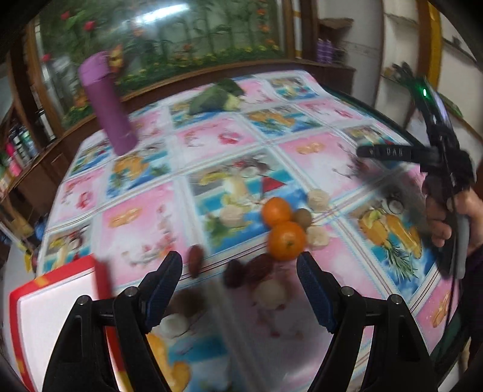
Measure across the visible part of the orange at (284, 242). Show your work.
Actual size ≈ 3.4 cm
Edge pixels: (271, 255), (301, 227)
Size in pixels = √((301 − 271)² + (255 − 227)²) = 41 px
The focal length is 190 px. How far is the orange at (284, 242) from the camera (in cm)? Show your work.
Depth = focal length × actual size / size in pixels = 190 × 3.4 / 41 = 15.8 cm
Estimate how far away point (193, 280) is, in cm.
15.9
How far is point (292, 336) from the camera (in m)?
0.118
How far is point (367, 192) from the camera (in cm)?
20.3
